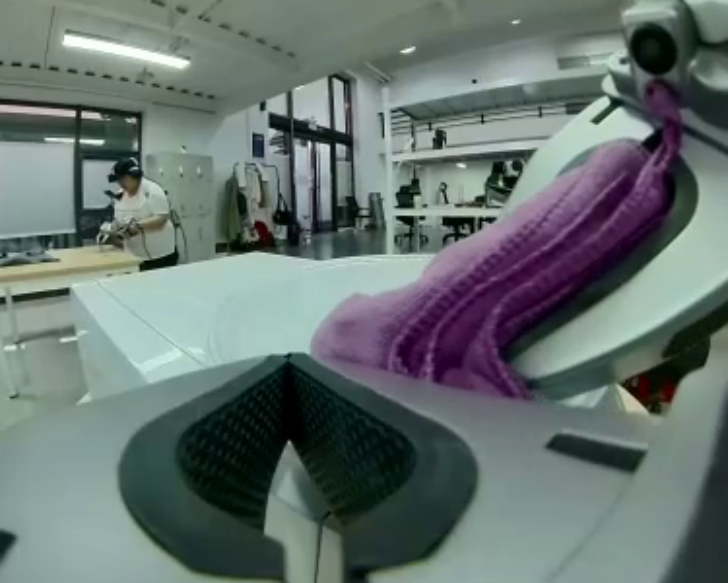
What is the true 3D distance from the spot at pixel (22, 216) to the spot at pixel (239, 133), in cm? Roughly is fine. About 373 cm.
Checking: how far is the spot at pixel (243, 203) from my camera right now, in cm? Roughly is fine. That's 434 cm.
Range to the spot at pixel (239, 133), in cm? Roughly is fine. The camera is 430 cm from the spot at pixel (239, 133).
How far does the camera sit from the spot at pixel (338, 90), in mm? Maybe 5036 mm.
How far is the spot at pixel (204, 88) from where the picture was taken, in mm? Maybe 3158 mm.
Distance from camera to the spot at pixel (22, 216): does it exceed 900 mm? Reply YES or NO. YES.
